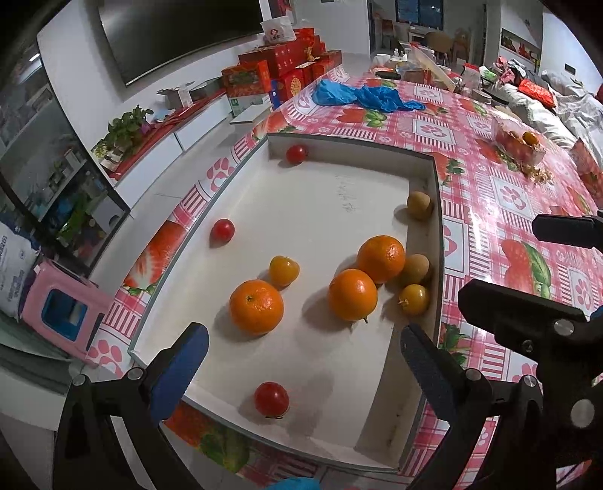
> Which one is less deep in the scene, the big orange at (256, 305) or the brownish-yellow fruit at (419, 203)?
The big orange.
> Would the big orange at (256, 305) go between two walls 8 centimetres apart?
Yep.
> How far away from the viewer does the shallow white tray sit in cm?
14.0 centimetres.
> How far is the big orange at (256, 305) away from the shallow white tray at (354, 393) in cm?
9.3 centimetres.
